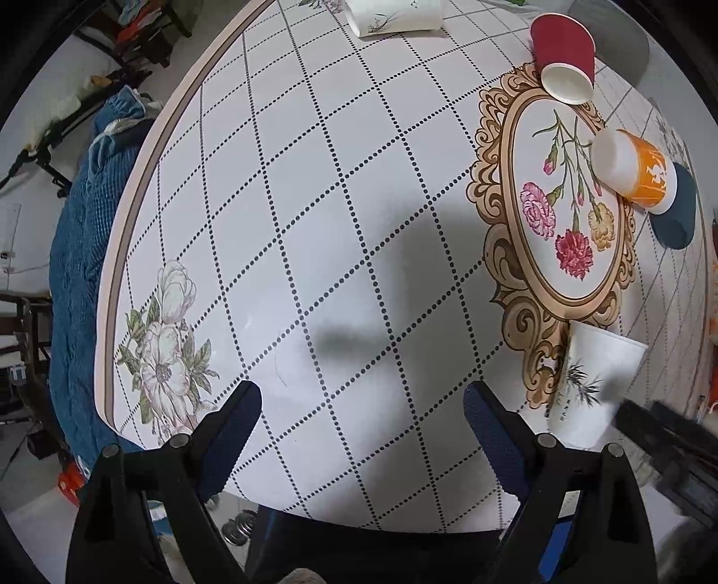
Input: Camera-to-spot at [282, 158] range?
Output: 21cm
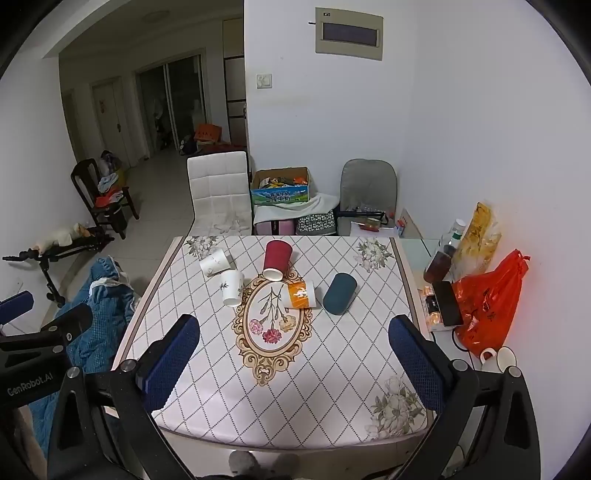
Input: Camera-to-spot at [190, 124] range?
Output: 373cm
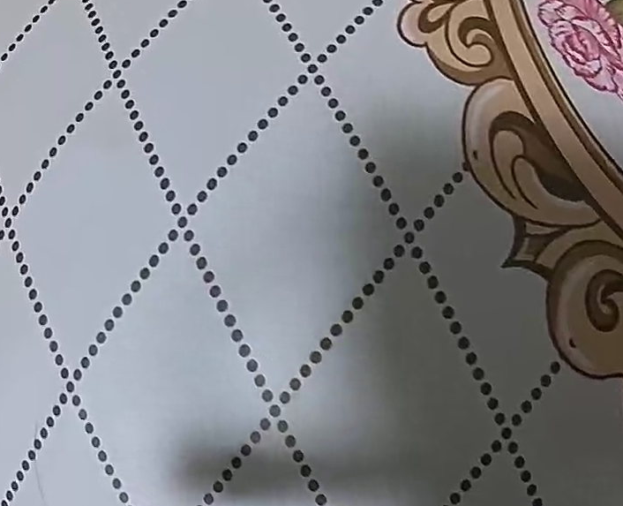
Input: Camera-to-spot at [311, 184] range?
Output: 18cm
